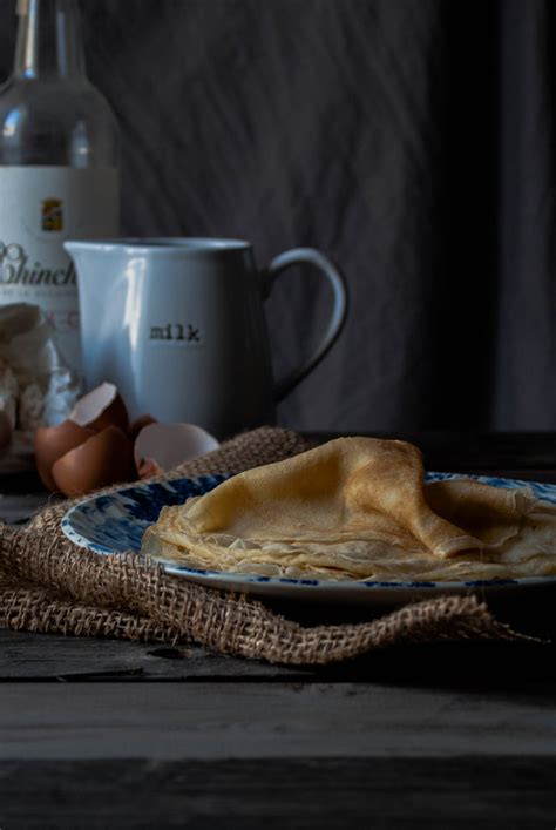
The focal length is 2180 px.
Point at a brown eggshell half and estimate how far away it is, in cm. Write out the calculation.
Pixel: (95, 463)
Endpoints: (56, 483), (131, 445)
Size in the image = √((131 − 56)² + (483 − 445)²) = 84 px
Physical size ≈ 4.4 cm
Distance = focal length × physical size ÷ size in the image = 2180 × 4.4 ÷ 84 = 114.2 cm
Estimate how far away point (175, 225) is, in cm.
169.8
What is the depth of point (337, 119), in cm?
167.8
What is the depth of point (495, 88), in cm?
166.9
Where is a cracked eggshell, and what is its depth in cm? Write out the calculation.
Pixel: (171, 444)
Endpoints: (134, 449), (216, 439)
Size in the image = √((216 − 134)² + (449 − 439)²) = 83 px
Physical size ≈ 4.5 cm
Distance = focal length × physical size ÷ size in the image = 2180 × 4.5 ÷ 83 = 118.2 cm
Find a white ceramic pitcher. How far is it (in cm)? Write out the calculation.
Pixel: (189, 328)
Endpoints: (79, 299), (320, 358)
Size in the image = √((320 − 79)² + (358 − 299)²) = 248 px
Physical size ≈ 14.3 cm
Distance = focal length × physical size ÷ size in the image = 2180 × 14.3 ÷ 248 = 125.7 cm
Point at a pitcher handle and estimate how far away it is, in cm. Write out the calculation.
Pixel: (333, 317)
Endpoints: (306, 376), (312, 248)
Size in the image = √((312 − 306)² + (376 − 248)²) = 128 px
Physical size ≈ 7.7 cm
Distance = focal length × physical size ÷ size in the image = 2180 × 7.7 ÷ 128 = 131.1 cm
